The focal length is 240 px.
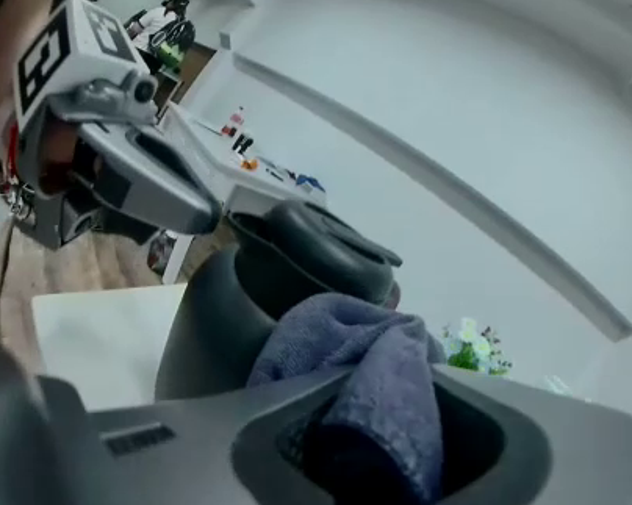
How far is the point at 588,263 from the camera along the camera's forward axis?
800 mm

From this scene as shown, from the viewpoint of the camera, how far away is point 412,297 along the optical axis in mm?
1517

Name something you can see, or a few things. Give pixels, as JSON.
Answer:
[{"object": "kettle", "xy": [216, 308]}, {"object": "cloth", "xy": [362, 383]}]

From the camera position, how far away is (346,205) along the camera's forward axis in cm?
179.3

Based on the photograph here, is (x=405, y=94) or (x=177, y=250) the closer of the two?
(x=177, y=250)

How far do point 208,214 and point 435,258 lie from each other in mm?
1552

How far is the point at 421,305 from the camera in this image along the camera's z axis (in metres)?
1.48

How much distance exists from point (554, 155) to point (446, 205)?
824 millimetres

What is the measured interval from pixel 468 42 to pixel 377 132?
107.1 cm

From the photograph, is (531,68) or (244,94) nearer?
(531,68)

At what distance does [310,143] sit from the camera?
1.99 meters

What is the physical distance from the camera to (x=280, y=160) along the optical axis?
2.15 meters

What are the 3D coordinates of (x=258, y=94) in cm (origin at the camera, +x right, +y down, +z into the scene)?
(-71.7, -170.1, 239.4)

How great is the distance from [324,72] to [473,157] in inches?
60.26

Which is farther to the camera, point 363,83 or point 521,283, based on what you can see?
point 363,83

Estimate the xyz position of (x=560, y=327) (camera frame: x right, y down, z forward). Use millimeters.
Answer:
(1553, 535, 961)

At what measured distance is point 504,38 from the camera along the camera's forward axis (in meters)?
1.03

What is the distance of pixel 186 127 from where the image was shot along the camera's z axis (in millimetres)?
1210
